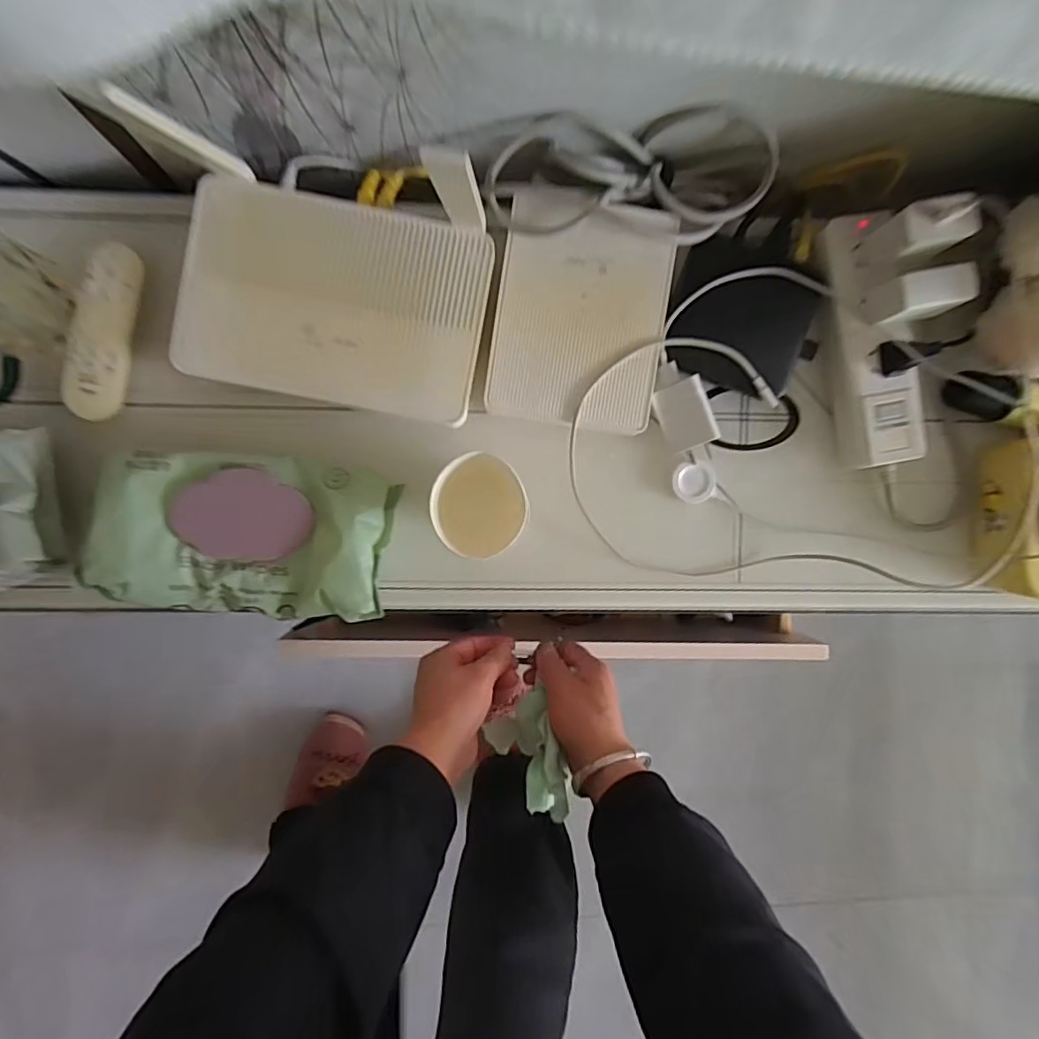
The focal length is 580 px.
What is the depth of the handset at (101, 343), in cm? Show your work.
Edges: (114, 242), (88, 421)
Real size ≈ 14.0 cm
Size in the image = √((114 − 88)² + (421 − 242)²) = 181 px
Distance = focal length × real size ÷ size in the image = 580 × 14.0 ÷ 181 = 44.9 cm
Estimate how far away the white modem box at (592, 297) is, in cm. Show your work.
Edges: (580, 193), (543, 423)
Real size ≈ 17.9 cm
Size in the image = √((580 − 543)² + (423 − 193)²) = 233 px
Distance = focal length × real size ÷ size in the image = 580 × 17.9 ÷ 233 = 44.6 cm
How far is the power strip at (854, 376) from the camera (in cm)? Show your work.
Edges: (849, 215), (888, 465)
Real size ≈ 20.1 cm
Size in the image = √((888 − 849)² + (465 − 215)²) = 253 px
Distance = focal length × real size ÷ size in the image = 580 × 20.1 ÷ 253 = 46.1 cm
